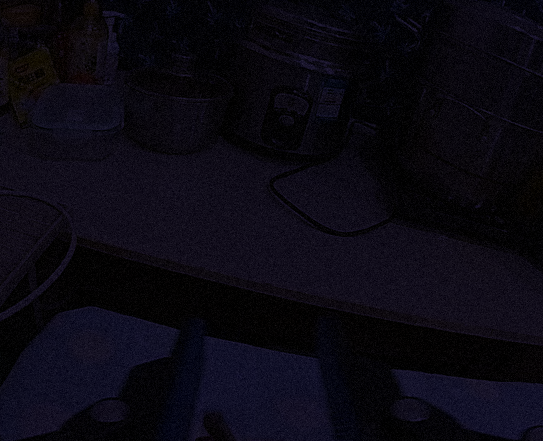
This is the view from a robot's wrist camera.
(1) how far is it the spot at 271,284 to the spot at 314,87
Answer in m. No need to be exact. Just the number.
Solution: 0.36
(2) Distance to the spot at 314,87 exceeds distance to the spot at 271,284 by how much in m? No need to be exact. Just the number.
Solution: 0.19
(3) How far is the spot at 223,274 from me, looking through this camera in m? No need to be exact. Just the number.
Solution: 0.52
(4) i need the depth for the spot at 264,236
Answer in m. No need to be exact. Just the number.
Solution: 0.60
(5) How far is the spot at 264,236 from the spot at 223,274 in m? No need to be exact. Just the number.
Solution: 0.10
